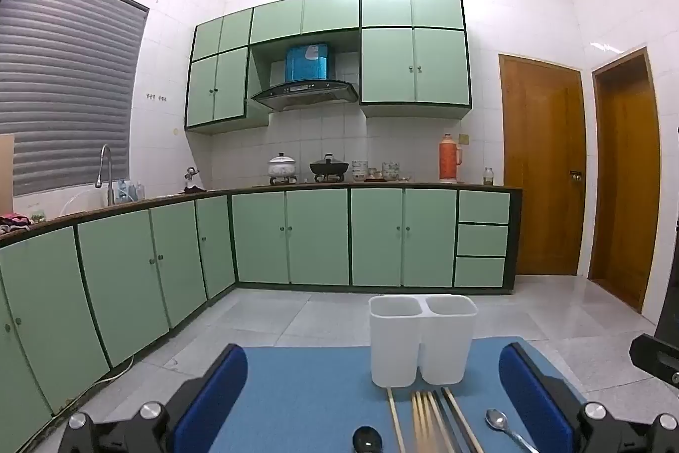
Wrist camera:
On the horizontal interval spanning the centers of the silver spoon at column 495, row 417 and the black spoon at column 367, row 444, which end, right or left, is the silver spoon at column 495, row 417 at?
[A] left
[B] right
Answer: [B]
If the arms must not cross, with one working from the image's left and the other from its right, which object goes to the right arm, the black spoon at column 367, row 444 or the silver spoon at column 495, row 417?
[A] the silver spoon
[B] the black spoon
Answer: [A]
